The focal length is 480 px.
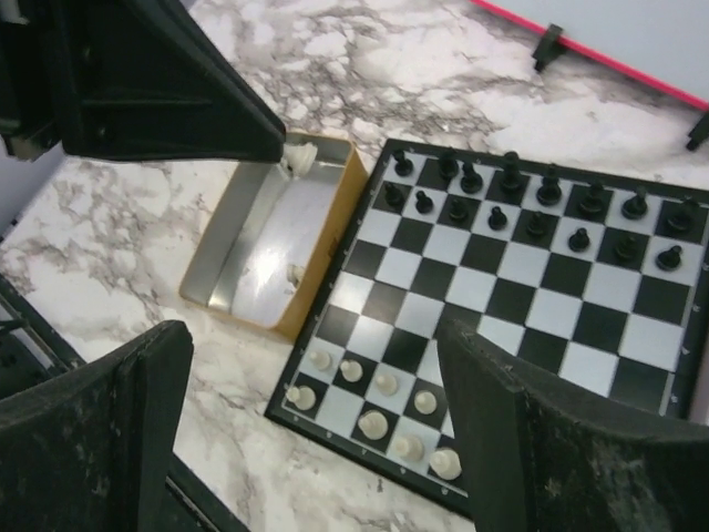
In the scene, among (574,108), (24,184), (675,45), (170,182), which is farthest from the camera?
(24,184)

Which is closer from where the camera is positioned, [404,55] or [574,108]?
[574,108]

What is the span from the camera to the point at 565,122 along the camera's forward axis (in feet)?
1.434

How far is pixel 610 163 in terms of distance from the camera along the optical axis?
1.345 feet

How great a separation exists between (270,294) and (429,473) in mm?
212

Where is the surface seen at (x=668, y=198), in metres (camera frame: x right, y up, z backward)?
(0.234, 0.050, -0.369)

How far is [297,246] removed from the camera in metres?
0.468

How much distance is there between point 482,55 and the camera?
494 millimetres

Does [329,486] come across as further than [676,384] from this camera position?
Yes

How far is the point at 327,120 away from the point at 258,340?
24.9 centimetres

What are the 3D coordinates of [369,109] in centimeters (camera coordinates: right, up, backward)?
(1.5, 16.6, -51.1)

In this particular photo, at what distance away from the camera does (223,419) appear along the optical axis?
424 millimetres

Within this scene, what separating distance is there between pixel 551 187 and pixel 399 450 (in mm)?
235

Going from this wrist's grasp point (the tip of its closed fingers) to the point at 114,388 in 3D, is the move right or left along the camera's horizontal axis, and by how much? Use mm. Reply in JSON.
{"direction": "left", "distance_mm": 37}

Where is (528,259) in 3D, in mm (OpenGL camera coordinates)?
(135, 5, -382)

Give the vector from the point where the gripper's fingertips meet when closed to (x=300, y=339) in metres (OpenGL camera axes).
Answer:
(-0.034, -0.044, -0.265)

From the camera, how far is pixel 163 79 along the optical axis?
179 mm

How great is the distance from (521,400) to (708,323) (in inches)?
12.55

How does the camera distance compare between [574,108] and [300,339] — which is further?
[574,108]

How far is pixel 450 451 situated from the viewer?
0.339 m

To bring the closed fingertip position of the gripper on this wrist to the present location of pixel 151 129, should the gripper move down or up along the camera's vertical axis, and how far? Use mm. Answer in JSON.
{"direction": "up", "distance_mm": 75}

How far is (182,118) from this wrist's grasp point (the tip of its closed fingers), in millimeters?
105

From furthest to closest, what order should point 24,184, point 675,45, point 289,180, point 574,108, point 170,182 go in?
1. point 24,184
2. point 170,182
3. point 289,180
4. point 574,108
5. point 675,45

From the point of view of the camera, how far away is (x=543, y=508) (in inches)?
3.14

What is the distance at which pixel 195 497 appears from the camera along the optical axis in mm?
405

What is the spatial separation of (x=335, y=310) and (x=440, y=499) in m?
0.166

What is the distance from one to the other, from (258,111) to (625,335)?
29.2 centimetres
